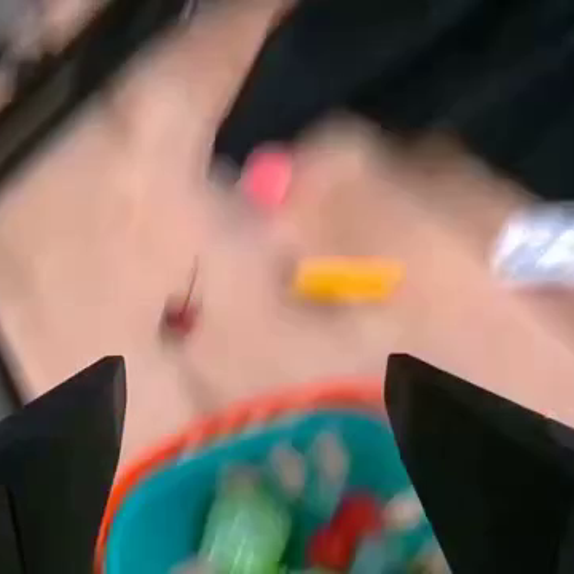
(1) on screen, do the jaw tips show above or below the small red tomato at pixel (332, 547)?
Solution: above
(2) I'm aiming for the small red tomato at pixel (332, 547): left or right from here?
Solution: right
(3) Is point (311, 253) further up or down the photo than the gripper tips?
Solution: up
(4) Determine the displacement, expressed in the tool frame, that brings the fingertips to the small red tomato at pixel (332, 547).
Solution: right by 5.5 cm; down by 17.6 cm; forward by 11.8 cm
